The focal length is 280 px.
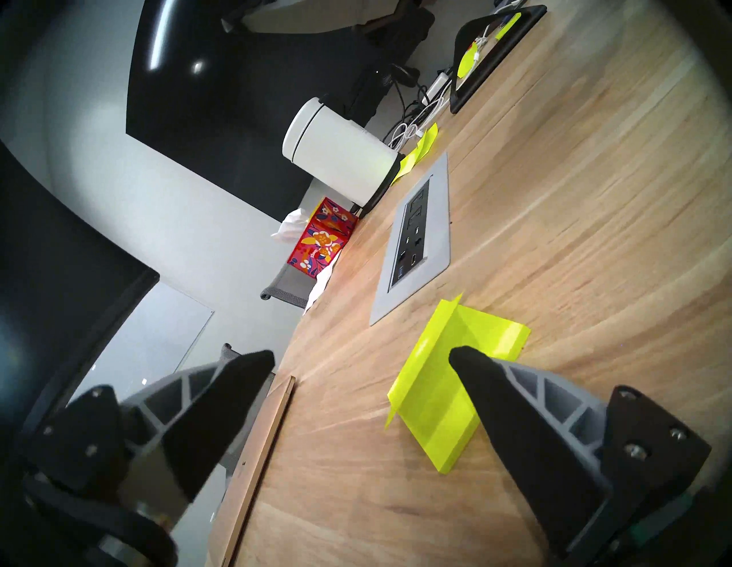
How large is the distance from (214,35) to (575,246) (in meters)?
1.259

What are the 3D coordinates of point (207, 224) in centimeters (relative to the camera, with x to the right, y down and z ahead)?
(-137.9, -50.2, 232.4)

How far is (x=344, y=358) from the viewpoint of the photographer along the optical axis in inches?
12.35

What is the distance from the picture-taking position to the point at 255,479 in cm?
33.8

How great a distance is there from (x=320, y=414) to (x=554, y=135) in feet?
1.067

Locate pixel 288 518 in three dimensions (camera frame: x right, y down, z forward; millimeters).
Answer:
(-69, 214, 219)

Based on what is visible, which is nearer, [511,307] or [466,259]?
[511,307]

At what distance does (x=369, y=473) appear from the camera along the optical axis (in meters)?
0.165

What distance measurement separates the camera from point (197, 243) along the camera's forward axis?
2283mm

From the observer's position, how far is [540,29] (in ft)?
0.953

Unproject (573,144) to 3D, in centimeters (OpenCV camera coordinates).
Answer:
(13.0, -8.5, 15.2)

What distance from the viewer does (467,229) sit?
0.220m

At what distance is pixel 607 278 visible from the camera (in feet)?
0.321

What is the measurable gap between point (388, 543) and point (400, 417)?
70mm

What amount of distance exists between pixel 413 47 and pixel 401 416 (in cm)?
100.3

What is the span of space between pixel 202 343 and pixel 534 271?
8.149 ft

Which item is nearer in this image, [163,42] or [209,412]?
[209,412]

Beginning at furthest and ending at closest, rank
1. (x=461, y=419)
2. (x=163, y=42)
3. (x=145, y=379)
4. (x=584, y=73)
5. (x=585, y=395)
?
(x=145, y=379) → (x=163, y=42) → (x=584, y=73) → (x=461, y=419) → (x=585, y=395)

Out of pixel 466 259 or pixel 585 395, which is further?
pixel 466 259

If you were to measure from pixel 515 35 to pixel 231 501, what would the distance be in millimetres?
856

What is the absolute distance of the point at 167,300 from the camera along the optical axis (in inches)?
84.67

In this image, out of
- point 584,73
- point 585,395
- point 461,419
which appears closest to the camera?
point 585,395

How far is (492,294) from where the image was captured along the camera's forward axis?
15.6 cm
